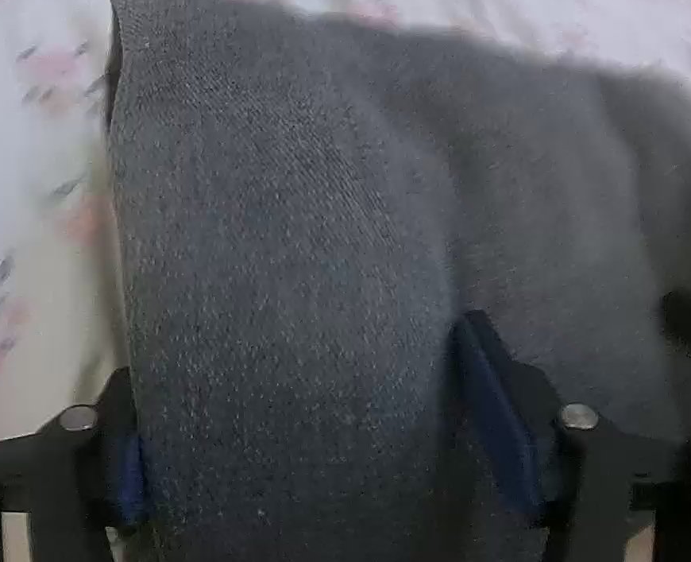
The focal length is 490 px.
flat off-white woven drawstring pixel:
flat off-white woven drawstring not visible
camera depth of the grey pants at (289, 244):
105 mm
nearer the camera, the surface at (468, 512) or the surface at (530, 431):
the surface at (530, 431)
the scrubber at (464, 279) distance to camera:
not in view
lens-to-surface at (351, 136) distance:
116 mm
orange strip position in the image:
no orange strip in view
